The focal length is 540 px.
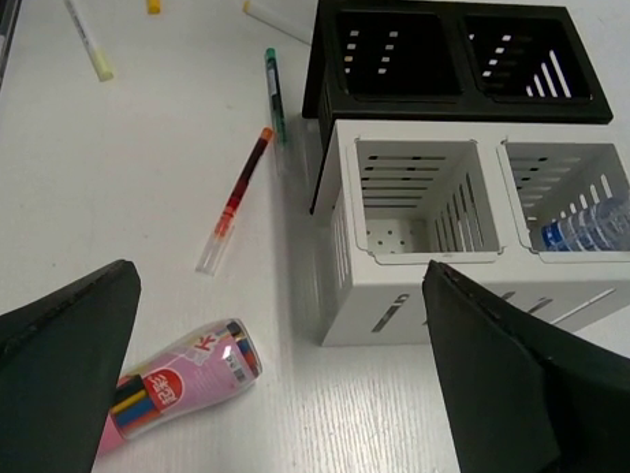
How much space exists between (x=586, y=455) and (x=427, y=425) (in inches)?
12.96

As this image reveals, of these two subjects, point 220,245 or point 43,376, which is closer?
point 43,376

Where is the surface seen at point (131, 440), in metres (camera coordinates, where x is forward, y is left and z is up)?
(0.350, 0.120, -0.133)

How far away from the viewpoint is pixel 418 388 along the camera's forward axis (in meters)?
0.39

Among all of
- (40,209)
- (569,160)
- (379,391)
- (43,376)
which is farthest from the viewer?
(40,209)

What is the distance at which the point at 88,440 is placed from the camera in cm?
11.9

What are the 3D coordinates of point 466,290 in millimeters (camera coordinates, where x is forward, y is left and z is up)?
(123, -34, -12)

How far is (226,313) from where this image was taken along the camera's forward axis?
0.40 meters

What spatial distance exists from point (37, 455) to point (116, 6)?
0.52 m

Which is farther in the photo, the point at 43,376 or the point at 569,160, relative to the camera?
the point at 569,160

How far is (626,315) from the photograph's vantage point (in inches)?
17.11

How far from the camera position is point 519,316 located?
0.11m

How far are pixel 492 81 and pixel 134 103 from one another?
1.018 ft

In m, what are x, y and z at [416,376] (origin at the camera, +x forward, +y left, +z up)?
(0.392, -0.073, -0.101)

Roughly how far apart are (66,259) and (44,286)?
0.082 feet

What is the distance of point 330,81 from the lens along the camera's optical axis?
338mm

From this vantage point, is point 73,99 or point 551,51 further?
point 73,99

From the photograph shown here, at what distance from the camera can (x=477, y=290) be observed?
0.405 feet

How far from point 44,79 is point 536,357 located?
19.72 inches

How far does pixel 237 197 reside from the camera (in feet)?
1.42

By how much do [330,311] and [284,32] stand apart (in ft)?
0.99

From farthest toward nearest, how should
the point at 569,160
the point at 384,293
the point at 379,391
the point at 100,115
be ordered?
the point at 100,115
the point at 379,391
the point at 569,160
the point at 384,293

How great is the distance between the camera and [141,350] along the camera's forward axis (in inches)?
14.81
